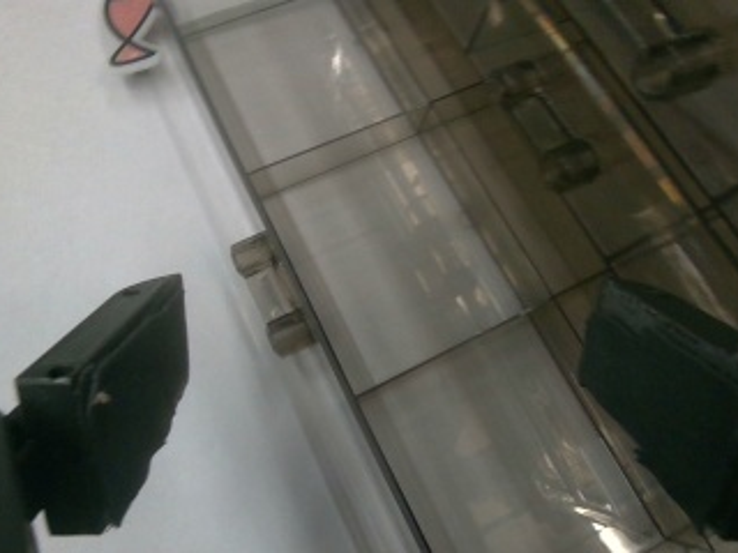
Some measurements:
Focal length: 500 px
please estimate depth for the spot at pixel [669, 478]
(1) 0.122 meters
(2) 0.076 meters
2
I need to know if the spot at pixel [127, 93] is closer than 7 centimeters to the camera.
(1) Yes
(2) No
2
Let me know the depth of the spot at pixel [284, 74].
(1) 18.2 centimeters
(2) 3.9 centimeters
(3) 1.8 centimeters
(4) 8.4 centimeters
1
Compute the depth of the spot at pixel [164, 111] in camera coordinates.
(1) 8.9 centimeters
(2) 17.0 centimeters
2
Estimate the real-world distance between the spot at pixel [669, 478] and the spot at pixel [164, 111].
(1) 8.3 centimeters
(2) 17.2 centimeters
2
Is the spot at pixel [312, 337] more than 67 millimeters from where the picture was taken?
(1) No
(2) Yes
2
